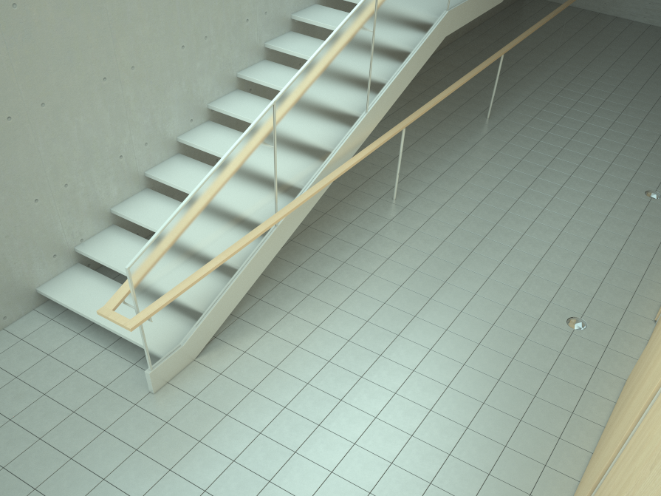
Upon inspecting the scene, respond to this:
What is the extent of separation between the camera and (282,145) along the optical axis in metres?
5.44

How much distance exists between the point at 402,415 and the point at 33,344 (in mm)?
3133

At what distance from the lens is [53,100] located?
536 cm

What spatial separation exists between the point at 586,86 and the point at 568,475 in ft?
25.4

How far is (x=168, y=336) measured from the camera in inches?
191

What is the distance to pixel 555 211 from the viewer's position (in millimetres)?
7506

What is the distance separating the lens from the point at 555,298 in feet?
20.2

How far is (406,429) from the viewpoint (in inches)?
184

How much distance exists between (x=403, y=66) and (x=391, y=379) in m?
3.27

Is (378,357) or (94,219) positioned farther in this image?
(94,219)

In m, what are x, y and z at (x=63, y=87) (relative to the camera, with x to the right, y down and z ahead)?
(-2.07, -1.19, 5.41)

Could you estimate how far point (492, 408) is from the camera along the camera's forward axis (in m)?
4.91

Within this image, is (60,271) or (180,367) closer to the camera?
(180,367)

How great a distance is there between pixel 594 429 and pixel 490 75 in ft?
23.5

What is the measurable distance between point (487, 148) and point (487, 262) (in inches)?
99.8

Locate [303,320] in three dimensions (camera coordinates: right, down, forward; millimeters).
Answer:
(-240, 641, 5705)

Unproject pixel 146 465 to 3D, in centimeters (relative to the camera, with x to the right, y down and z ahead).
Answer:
(-133, 152, 428)

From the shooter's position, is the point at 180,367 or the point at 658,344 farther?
the point at 180,367

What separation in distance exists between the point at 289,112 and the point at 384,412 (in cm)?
246

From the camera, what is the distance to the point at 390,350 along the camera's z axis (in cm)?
543

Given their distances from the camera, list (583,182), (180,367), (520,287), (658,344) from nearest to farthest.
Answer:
1. (658,344)
2. (180,367)
3. (520,287)
4. (583,182)

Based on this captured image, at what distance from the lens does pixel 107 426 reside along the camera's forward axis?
456cm

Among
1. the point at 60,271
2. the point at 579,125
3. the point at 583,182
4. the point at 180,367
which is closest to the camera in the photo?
the point at 180,367
